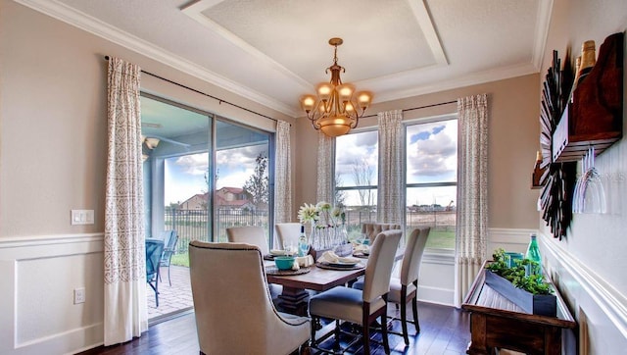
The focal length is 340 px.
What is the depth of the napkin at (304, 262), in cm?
270.5
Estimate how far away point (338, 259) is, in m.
2.750
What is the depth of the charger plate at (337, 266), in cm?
264.8
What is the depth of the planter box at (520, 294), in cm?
144.2
